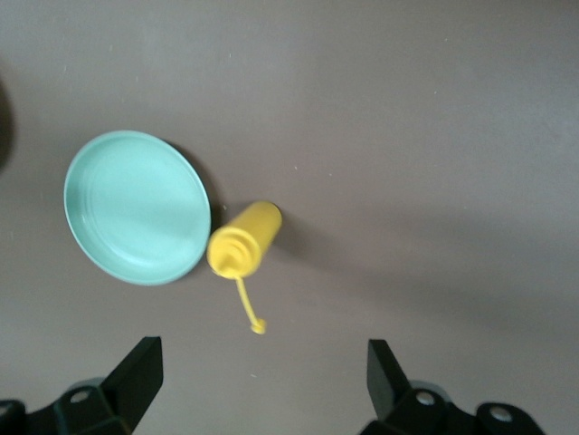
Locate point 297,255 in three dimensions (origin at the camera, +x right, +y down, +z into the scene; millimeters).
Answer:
(7, 47, 456)

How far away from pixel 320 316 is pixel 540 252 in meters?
0.281

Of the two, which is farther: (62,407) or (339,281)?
(339,281)

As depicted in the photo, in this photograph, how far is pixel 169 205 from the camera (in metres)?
0.457

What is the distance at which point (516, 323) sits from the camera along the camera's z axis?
44.0cm

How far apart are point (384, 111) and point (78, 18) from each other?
38.3cm

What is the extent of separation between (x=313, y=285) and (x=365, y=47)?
293 millimetres

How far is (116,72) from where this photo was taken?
0.429 meters

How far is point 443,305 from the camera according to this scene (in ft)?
1.467

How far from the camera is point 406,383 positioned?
0.380ft

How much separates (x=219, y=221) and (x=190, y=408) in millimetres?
317

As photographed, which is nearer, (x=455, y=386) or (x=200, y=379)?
(x=455, y=386)

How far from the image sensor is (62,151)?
465mm

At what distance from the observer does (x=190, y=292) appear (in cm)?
49.4

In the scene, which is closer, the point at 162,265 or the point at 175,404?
the point at 162,265

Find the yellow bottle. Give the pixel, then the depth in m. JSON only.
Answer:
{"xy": [245, 239], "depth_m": 0.311}

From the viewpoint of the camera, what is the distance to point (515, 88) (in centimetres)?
37.4

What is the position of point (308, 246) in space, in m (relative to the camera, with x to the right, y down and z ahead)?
(0.022, 0.036, 0.451)
